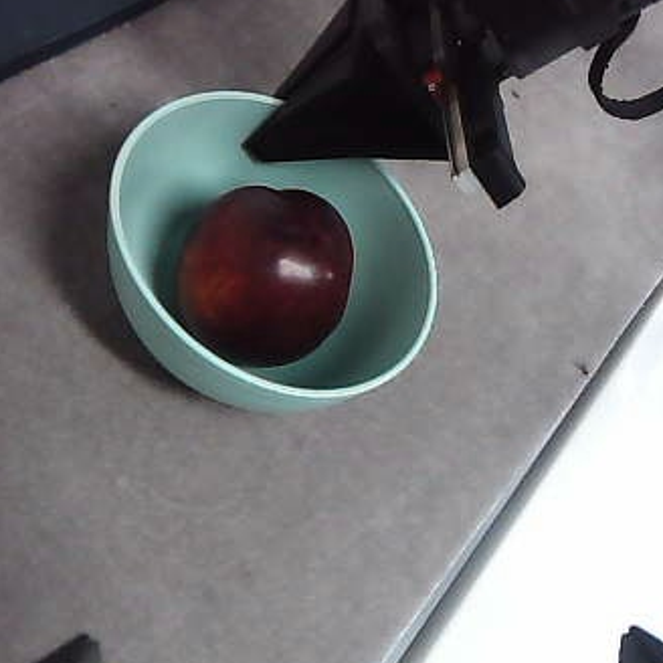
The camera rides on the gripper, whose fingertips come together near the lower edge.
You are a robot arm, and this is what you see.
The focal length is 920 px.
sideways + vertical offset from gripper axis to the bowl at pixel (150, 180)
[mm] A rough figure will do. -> left 75 mm; up 42 mm
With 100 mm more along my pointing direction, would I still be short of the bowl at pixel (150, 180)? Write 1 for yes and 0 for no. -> 1
